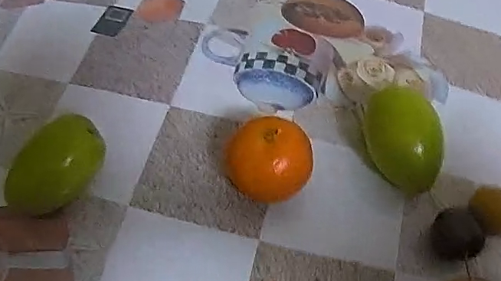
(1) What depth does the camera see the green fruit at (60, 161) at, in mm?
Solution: 186 mm from the camera.
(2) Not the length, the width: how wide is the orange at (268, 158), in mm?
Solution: Just about 39 mm.
